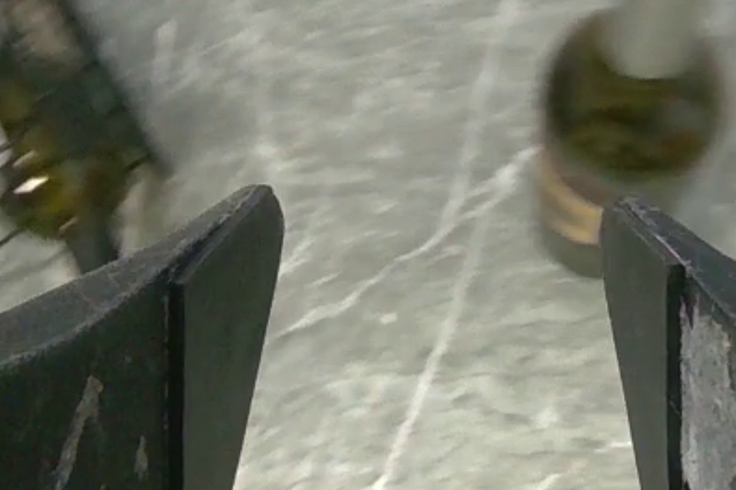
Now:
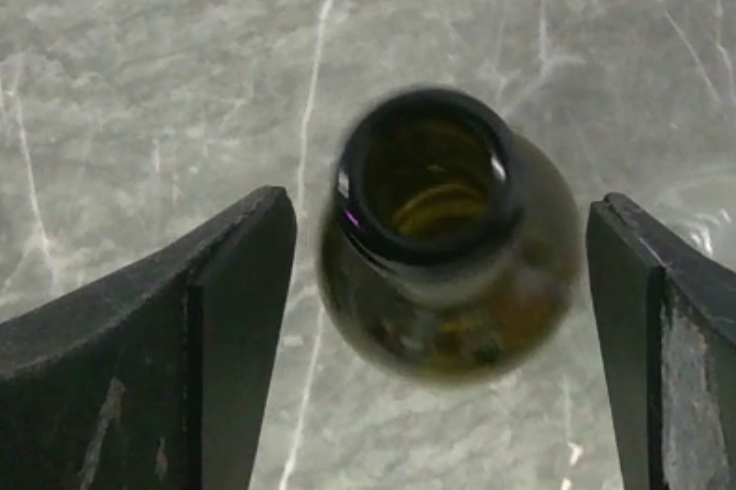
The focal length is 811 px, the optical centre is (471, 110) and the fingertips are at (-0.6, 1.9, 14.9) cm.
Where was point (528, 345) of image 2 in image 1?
[677, 164]
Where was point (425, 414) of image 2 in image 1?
[555, 323]
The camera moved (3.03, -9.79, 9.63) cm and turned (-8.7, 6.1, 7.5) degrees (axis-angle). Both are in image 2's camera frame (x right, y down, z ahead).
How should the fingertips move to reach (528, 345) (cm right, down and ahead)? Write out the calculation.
In image 1: (677, 164)
Lens distortion: small
Corrected for the turn = (677, 164) rotated by (8.7, -6.1, -7.5) degrees = (585, 20)
Shift in y = 20 - 345 = -325 px
Pixels from centre = 20 - 110 = -90 px
Depth = (focal length * move down - pixels from centre * move ahead) / shift = (811 * (-9.79) - (-90) * 9.63) / (-325) = (-7939.69 - (-866.7)) / (-325) = -7072.99 / (-325) = 21.8 cm
Right of the camera = (x - centre x) * depth / focal length = (528 - 471) * 21.8 / 811 = 1.5 cm
Down from the camera = (y - centre y) * depth / focal length = (345 - 110) * 21.8 / 811 = 6.3 cm
Offset = (right, down, depth) - fingertips = (1.5, 6.3, 21.8) - (-0.6, 1.9, 14.9) = (2.1, 4.4, 6.9) cm
Between the fingers? no
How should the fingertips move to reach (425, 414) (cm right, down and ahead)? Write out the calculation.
In image 1: (555, 323)
Lens distortion: small
Corrected for the turn = (555, 323) rotated by (8.7, -6.1, -7.5) degrees = (486, 188)
Shift in y = 188 - 414 = -226 px
Pixels from centre = 188 - 110 = 78 px
Depth = (focal length * move down - pixels from centre * move ahead) / shift = (811 * (-9.79) - 78 * 9.63) / (-226) = (-7939.69 - 751.14) / (-226) = -8690.83 / (-226) = 38.5 cm
Right of the camera = (x - centre x) * depth / focal length = (425 - 471) * 38.5 / 811 = -2.2 cm
Down from the camera = (y - centre y) * depth / focal length = (414 - 110) * 38.5 / 811 = 14.4 cm
Offset = (right, down, depth) - fingertips = (-2.2, 14.4, 38.5) - (-0.6, 1.9, 14.9) = (-1.6, 12.5, 23.6) cm
Between the fingers? no
